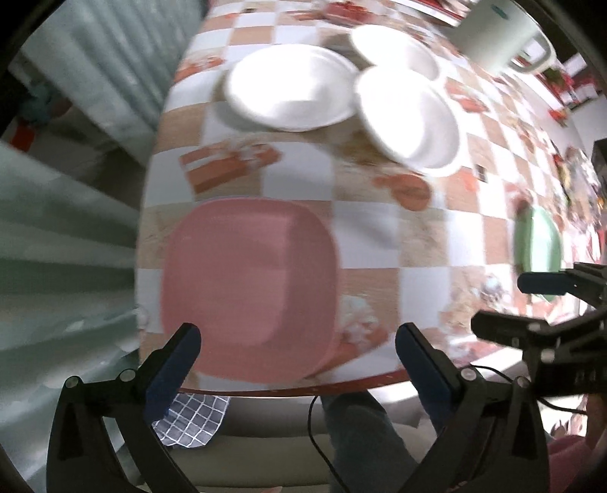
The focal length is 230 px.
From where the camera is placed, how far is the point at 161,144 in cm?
19.9

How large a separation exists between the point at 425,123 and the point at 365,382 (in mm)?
290

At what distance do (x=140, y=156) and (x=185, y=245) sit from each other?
2.513 feet

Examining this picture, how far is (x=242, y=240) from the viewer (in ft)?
0.633

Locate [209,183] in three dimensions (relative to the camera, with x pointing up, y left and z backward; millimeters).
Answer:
(69, 86, -201)

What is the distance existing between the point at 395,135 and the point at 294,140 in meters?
0.110

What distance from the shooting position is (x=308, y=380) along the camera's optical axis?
196 millimetres

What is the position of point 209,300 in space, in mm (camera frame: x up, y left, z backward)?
(-37, 77, -186)

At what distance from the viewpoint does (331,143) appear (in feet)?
0.703

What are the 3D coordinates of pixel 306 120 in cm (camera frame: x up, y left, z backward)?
(13.4, -0.6, -20.2)

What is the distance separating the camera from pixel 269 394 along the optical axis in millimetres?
192

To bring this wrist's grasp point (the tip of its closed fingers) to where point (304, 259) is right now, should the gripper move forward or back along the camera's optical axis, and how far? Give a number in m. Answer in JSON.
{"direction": "forward", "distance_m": 0.067}

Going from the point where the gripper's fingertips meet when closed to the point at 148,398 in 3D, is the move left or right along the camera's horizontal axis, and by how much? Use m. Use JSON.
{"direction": "left", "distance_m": 0.048}

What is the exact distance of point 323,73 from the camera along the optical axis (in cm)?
19.6

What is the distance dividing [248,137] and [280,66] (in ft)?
0.315

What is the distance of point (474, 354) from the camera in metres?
0.210

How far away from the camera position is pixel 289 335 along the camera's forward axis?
7.49 inches

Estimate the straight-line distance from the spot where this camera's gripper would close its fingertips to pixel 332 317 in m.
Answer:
0.070

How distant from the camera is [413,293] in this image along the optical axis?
21.1cm

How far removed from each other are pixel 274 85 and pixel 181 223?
0.175 meters

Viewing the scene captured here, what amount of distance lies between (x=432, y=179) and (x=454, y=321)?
16.2 centimetres

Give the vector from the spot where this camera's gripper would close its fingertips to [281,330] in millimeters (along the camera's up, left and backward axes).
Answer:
(-28, 16, -60)
